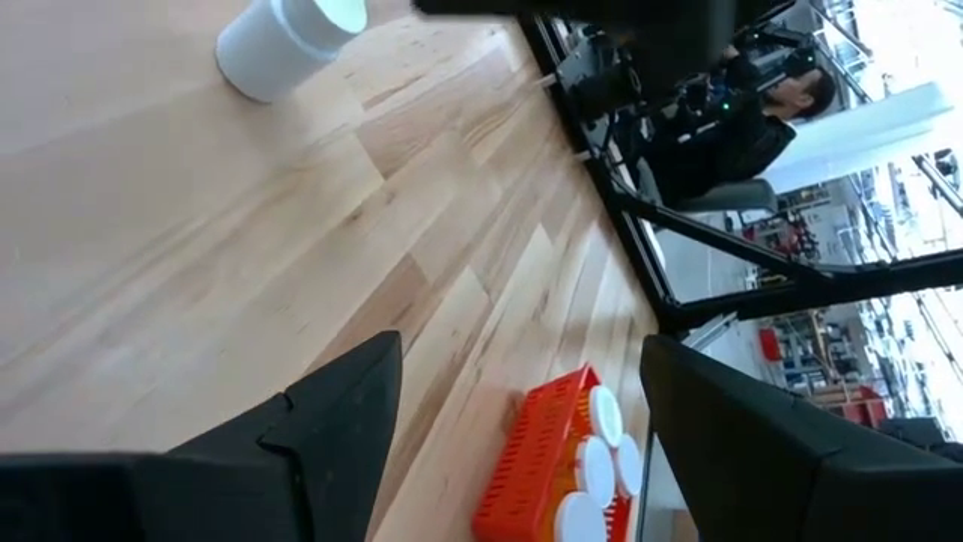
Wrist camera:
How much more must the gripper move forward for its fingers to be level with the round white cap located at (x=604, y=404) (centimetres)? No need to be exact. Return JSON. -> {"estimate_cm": 21}
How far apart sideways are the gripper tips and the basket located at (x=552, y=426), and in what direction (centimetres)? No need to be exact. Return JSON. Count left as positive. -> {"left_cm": -4}
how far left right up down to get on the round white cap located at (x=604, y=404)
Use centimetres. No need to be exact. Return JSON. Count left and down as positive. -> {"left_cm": -8, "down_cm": 16}
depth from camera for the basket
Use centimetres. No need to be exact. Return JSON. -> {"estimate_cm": 34}
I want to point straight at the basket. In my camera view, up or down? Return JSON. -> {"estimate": "down"}
